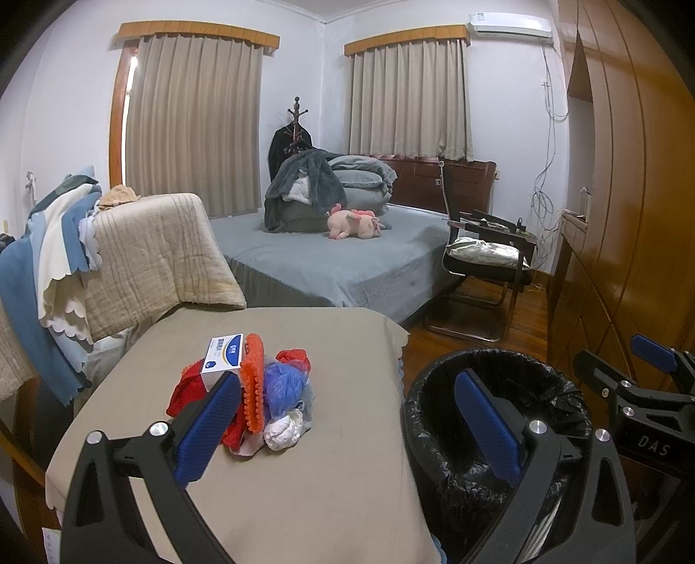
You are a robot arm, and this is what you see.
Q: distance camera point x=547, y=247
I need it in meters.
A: 1.892 metres
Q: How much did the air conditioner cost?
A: The photo can't tell.
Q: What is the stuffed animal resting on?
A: The stuffed animal is resting on the bed.
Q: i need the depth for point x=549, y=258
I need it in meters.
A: 1.911 metres
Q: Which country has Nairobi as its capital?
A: Kenya
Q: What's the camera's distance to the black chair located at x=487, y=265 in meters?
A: 1.174 metres
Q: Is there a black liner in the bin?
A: Yes, there is.
